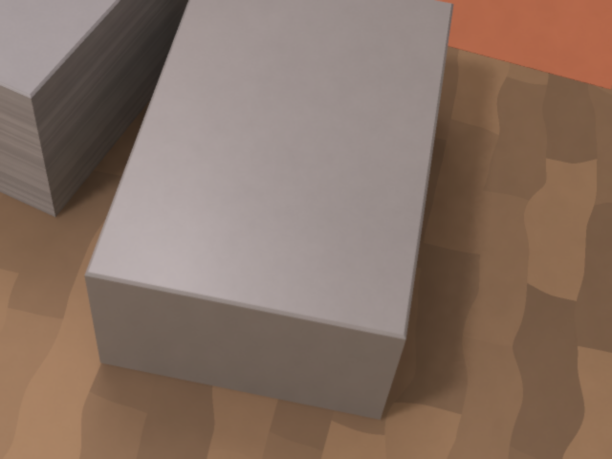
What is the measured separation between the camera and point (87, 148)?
1.093 feet

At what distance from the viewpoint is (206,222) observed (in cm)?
27.5

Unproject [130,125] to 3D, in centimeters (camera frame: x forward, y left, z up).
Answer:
(35.8, 6.3, 3.7)

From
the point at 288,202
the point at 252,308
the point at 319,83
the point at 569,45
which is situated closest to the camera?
the point at 252,308

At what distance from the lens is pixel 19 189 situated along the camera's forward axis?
0.33 metres

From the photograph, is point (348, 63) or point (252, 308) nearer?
point (252, 308)

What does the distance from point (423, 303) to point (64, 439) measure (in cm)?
11.9

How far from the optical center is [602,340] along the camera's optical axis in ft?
1.05

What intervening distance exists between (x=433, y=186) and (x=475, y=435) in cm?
9.4

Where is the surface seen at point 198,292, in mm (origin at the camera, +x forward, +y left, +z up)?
(262, 28, -16)

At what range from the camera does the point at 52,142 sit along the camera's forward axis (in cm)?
30.8

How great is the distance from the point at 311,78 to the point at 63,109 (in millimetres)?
76

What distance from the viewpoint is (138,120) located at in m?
0.36

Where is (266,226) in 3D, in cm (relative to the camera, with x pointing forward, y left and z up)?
(27.6, 1.1, 0.1)

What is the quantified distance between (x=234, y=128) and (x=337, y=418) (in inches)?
3.58

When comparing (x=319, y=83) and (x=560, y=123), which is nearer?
(x=319, y=83)

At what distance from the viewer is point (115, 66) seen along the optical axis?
0.33 m

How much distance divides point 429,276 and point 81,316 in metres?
0.11

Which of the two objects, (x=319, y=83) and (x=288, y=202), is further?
(x=319, y=83)

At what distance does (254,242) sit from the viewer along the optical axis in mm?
273

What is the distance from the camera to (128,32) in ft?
1.07

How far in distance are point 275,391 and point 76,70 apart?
0.11 meters

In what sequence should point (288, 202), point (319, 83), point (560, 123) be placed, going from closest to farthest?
point (288, 202) < point (319, 83) < point (560, 123)
